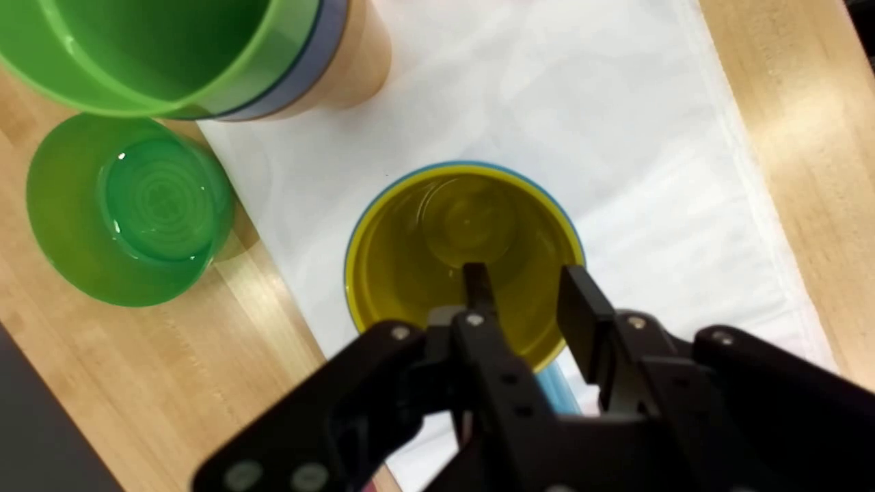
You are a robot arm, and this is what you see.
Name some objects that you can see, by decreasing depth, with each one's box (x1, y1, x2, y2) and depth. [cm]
1. green cup: [27, 115, 234, 306], 35.0 cm
2. white cloth: [201, 0, 835, 491], 31.0 cm
3. green cup: [0, 0, 319, 119], 18.6 cm

